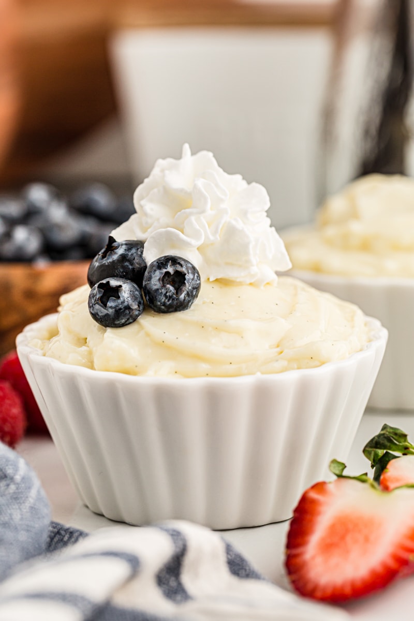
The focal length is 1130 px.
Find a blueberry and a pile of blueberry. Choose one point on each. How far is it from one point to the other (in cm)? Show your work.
Blueberry: at (118, 262), depth ~ 28.4 cm
Pile of blueberry: at (137, 283), depth ~ 28.5 cm
Difference in the image plane ~ 0.7 cm
Depth difference = 28.5 - 28.4 = 0.1 cm
Straight-line distance = sqrt(difference in the image plane**2 + depth difference**2) = sqrt(0.7**2 + 0.1**2) = 0.7 cm
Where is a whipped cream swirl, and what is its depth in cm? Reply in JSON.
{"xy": [207, 220], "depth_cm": 29.6}
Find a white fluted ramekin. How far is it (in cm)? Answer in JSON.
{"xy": [201, 434], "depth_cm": 27.0}
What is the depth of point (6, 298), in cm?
38.8
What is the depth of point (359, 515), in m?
0.247
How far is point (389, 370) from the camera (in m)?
0.363
